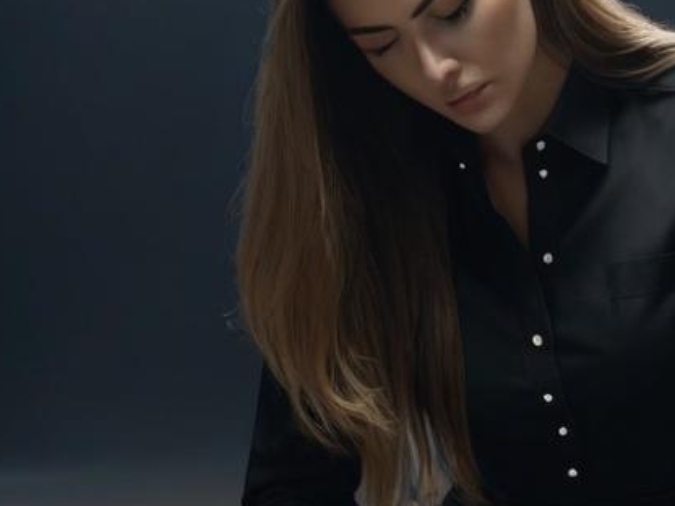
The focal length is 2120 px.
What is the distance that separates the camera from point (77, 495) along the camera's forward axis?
492cm

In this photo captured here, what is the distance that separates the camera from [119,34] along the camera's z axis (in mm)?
8349

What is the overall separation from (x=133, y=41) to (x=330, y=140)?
6.75m

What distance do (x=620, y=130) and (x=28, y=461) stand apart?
4.55 meters

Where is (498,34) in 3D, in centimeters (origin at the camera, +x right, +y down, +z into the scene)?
(12, -16, 156)

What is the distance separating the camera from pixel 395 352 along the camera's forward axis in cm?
170

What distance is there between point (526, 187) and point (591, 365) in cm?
15

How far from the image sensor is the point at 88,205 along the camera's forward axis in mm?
8336

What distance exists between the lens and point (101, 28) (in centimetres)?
835

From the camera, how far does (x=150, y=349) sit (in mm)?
8265

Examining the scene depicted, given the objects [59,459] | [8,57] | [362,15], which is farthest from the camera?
[8,57]

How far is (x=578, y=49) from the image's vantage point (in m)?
1.70

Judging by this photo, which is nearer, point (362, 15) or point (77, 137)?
point (362, 15)

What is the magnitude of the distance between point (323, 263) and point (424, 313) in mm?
98

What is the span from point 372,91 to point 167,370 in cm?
653

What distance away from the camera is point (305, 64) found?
164 centimetres

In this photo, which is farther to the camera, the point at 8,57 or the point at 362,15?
the point at 8,57

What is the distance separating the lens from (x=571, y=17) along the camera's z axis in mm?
1695

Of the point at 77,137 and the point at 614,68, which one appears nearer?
the point at 614,68

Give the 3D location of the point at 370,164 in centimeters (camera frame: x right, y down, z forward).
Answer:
(3, -7, 172)

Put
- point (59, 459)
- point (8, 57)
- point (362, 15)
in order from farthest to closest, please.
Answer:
point (8, 57), point (59, 459), point (362, 15)

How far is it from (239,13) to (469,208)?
666 centimetres

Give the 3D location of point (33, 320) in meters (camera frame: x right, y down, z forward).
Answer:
(-1.16, 0.26, 8.30)
